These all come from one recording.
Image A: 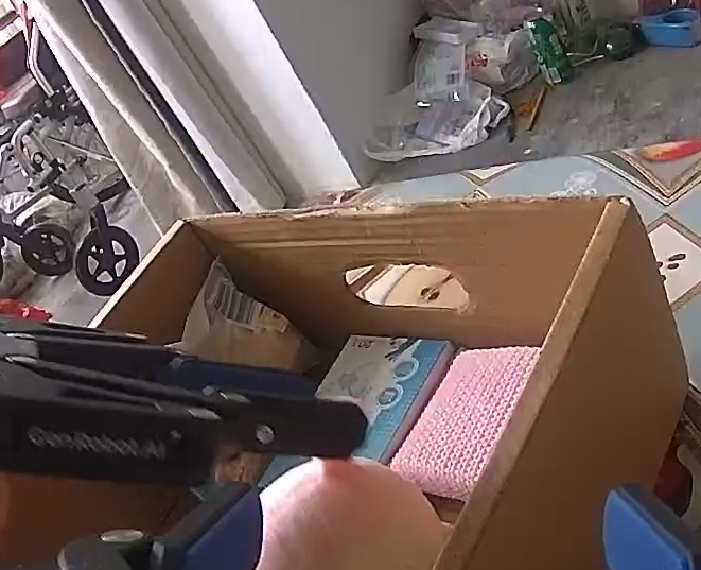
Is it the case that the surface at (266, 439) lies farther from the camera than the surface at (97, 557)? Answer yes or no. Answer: yes
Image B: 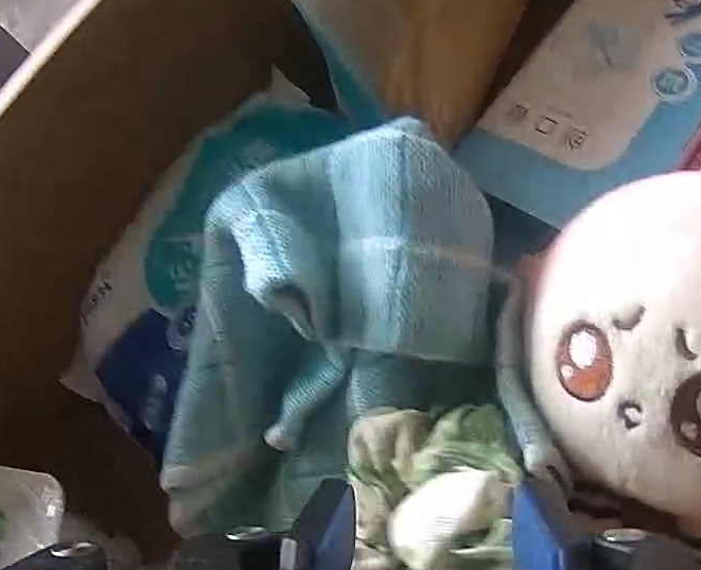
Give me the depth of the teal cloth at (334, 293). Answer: The camera is 0.22 m from the teal cloth at (334, 293).
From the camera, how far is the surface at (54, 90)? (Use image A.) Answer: The surface at (54, 90) sits about 1.83 m away.
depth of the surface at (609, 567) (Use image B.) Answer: I'd say 0.09 m.
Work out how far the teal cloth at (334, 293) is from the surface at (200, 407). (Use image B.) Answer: Roughly 0.05 m.
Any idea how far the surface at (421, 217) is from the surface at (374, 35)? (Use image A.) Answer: Straight line: 1.49 m.
